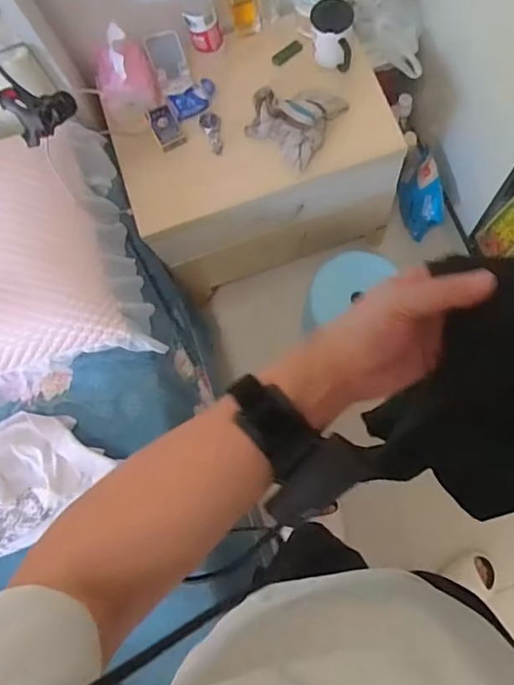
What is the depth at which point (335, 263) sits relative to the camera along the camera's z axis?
51.00 inches

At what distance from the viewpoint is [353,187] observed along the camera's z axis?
1.097m

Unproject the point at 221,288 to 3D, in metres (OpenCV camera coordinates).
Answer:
(-0.094, -0.151, 1.433)

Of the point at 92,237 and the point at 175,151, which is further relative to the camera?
the point at 175,151

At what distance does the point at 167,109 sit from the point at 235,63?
182mm

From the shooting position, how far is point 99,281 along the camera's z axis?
3.159ft

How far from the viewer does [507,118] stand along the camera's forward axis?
41.96 inches

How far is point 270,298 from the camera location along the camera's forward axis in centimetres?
149.4

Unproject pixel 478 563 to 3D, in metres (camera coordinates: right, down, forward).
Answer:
(0.568, 0.562, 1.306)

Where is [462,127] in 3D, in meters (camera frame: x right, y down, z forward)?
(0.492, -0.516, 1.190)

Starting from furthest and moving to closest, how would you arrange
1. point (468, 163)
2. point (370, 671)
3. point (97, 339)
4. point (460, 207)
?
1. point (460, 207)
2. point (468, 163)
3. point (97, 339)
4. point (370, 671)

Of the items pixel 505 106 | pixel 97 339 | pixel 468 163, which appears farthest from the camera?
pixel 468 163

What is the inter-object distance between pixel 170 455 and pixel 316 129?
2.689 feet

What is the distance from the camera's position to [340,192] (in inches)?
43.74

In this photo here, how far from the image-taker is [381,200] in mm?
1210

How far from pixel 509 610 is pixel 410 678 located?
123.8 cm

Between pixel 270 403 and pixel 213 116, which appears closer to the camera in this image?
pixel 270 403

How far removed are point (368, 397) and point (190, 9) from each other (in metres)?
0.944

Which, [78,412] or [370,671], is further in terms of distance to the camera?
[78,412]

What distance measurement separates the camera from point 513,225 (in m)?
1.261

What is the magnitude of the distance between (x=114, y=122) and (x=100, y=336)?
1.518 ft

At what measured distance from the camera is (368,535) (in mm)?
1384

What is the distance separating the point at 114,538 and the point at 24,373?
2.415ft
